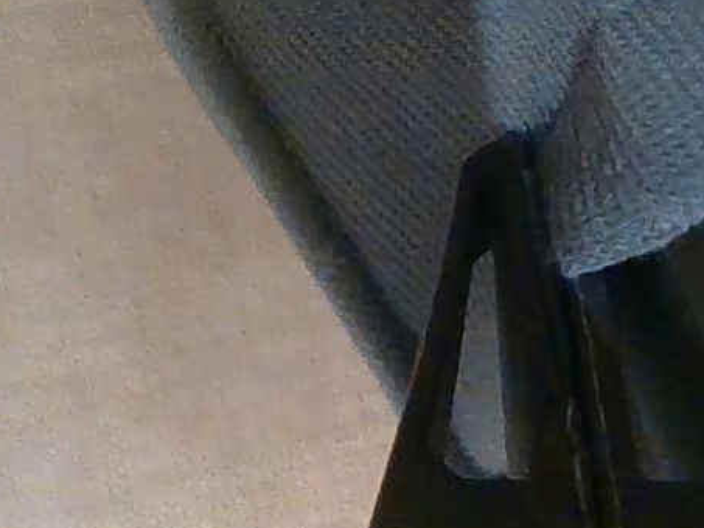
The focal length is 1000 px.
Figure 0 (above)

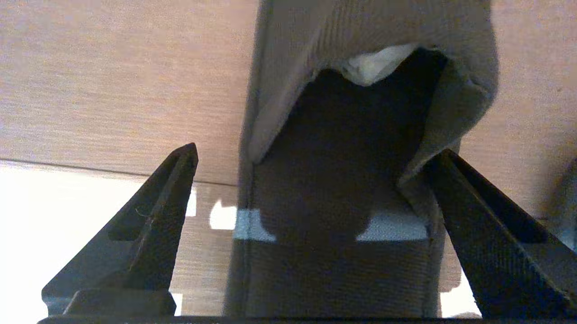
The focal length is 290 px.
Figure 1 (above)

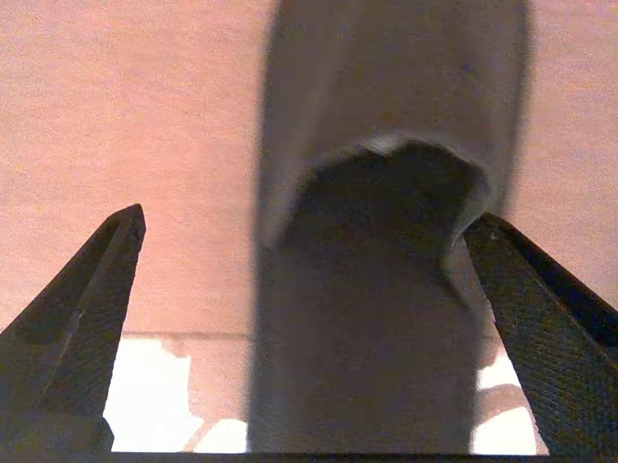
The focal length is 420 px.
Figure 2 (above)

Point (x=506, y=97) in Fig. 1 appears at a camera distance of 165 millimeters.
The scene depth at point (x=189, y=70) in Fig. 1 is 166 millimeters.
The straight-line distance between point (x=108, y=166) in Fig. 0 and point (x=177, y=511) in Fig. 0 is 65 millimeters.
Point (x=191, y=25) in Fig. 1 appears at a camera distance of 173 millimeters.
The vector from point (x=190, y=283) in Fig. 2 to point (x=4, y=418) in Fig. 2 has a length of 125 millimeters.
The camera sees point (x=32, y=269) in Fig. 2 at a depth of 186 millimeters.
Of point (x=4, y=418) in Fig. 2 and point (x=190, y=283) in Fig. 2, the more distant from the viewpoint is point (x=190, y=283) in Fig. 2.
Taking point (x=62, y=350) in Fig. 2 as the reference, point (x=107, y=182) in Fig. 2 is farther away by 125 millimeters.
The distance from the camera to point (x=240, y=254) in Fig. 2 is 186 millimeters.
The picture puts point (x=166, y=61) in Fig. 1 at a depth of 167 millimeters.
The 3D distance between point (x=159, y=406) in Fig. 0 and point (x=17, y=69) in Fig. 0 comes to 64 millimeters.
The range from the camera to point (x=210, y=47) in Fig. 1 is 170 millimeters.
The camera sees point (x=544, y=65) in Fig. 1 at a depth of 168 millimeters.
